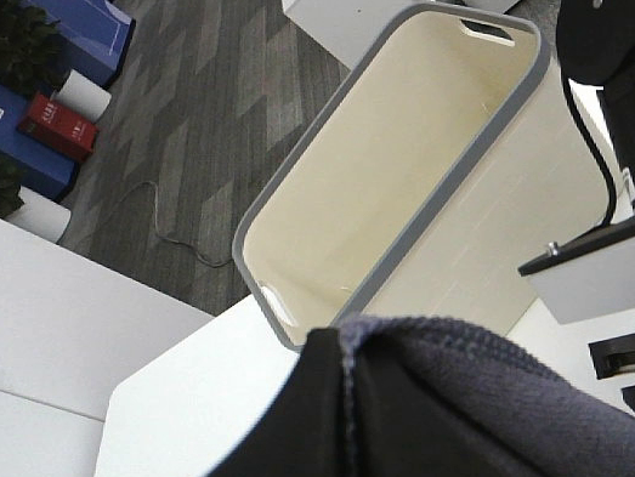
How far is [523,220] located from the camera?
55.9cm

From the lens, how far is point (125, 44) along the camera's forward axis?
625.3 cm

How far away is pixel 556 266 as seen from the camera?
0.319 meters

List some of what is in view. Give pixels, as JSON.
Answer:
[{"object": "towel", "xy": [502, 436]}]

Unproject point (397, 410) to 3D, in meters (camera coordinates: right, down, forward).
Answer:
(0.011, 0.024, 0.086)

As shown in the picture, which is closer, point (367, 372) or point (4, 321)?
point (367, 372)

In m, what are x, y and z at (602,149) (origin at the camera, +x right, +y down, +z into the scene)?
(0.278, -0.086, 0.573)

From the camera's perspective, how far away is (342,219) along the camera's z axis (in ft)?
2.483

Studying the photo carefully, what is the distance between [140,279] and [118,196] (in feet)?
3.755

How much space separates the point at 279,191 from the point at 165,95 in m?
4.193

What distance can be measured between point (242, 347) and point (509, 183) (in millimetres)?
571

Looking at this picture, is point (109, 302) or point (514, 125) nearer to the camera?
point (514, 125)

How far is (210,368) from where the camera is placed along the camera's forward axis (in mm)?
1014

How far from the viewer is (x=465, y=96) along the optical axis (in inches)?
29.20

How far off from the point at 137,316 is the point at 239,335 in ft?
2.026

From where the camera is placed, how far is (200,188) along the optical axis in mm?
3374

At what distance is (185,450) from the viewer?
96.5cm

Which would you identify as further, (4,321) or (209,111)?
(209,111)
